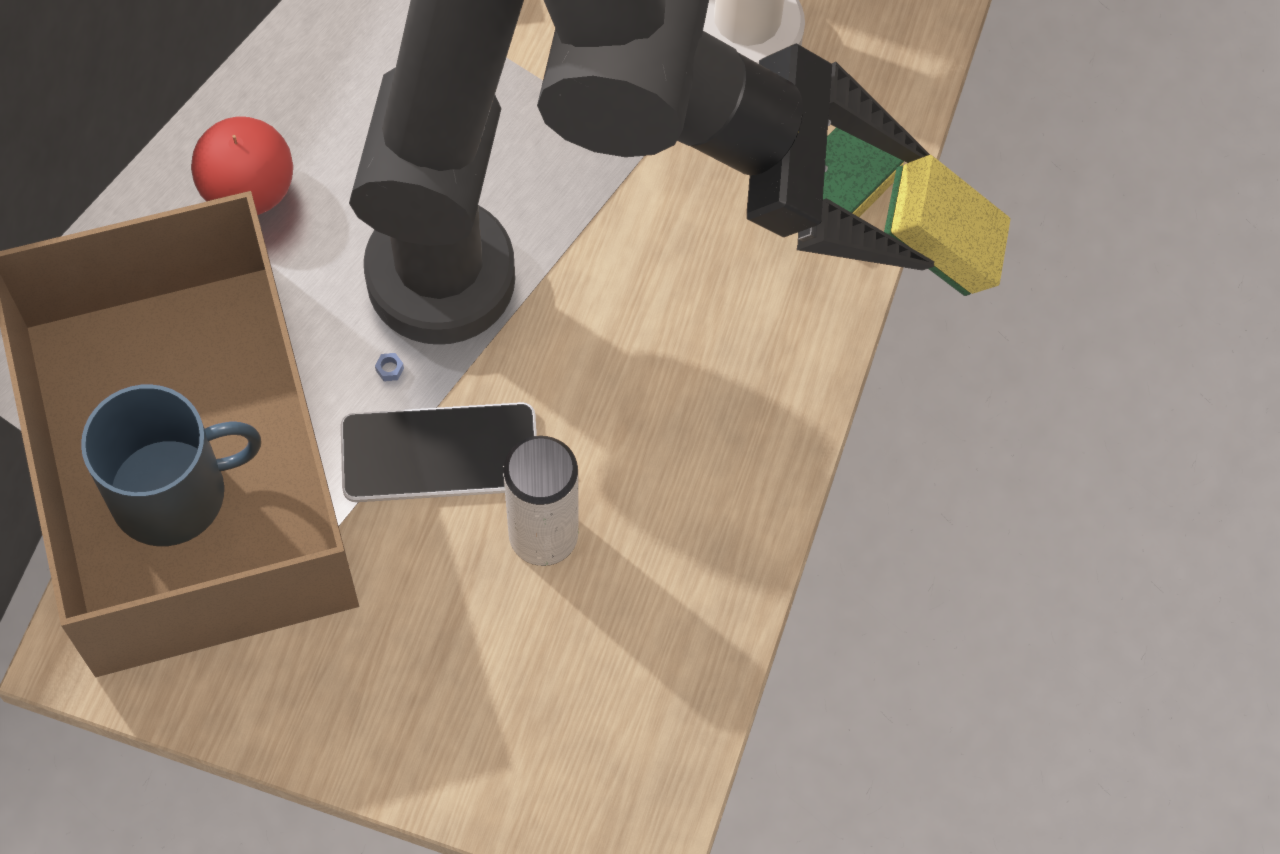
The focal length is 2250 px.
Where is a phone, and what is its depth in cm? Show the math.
Pixel: (430, 450)
Edge pixels: (436, 408), (441, 496)
Span in pixels = sqrt((441 - 436)^2 + (496 - 408)^2) = 88 px
Physical span ≈ 7.2 cm
Depth = focal length * physical span / span in pixels = 2250 * 7.2 / 88 = 184.1 cm
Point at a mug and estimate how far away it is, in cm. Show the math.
Pixel: (153, 456)
Edge pixels: (89, 416), (222, 501)
Span in pixels = sqrt((222 - 89)^2 + (501 - 416)^2) = 158 px
Physical span ≈ 12.0 cm
Depth = focal length * physical span / span in pixels = 2250 * 12.0 / 158 = 170.9 cm
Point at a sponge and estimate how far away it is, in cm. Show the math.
Pixel: (948, 225)
Edge pixels: (894, 183), (1001, 269)
Span in pixels = sqrt((1001 - 894)^2 + (269 - 183)^2) = 137 px
Physical span ≈ 9.8 cm
Depth = focal length * physical span / span in pixels = 2250 * 9.8 / 137 = 160.9 cm
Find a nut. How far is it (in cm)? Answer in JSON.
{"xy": [389, 359], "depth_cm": 176.7}
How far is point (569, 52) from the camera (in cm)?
135.5
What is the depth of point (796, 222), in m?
1.464
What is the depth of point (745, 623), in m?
1.694
